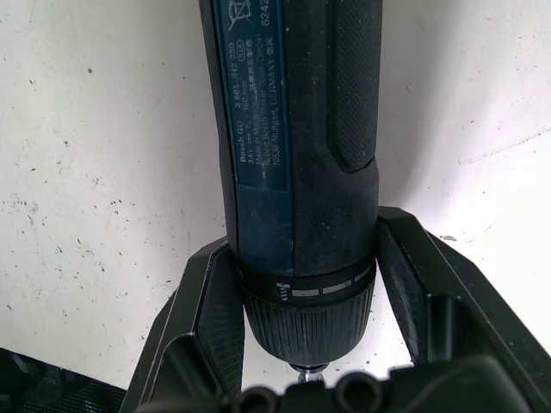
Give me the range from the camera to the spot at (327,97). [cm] around 6.3 centimetres
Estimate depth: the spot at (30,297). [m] around 0.160 metres
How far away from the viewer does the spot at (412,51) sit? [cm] around 8.6 centimetres
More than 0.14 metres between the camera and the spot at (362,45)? no
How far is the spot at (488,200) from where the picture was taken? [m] around 0.098 metres
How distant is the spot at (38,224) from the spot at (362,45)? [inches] around 5.7 inches
